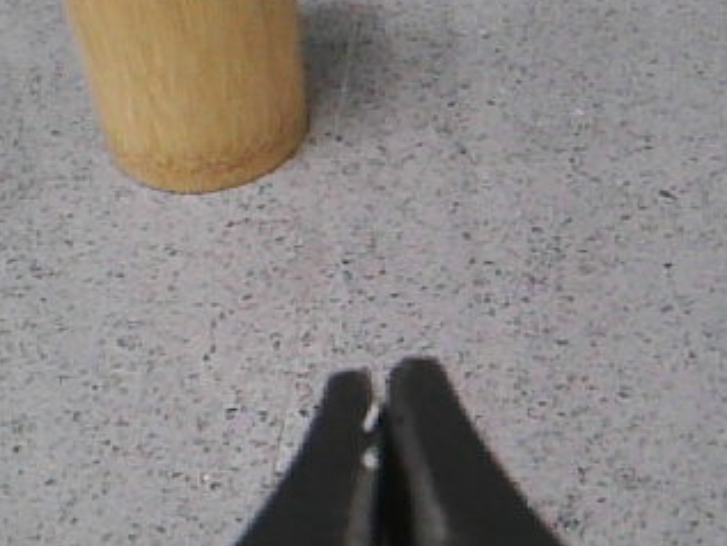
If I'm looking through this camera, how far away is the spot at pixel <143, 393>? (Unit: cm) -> About 35.5 cm.
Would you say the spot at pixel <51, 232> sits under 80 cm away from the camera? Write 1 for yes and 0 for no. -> 1
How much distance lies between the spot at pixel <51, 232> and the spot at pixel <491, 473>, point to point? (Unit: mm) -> Somewhere around 332 mm.
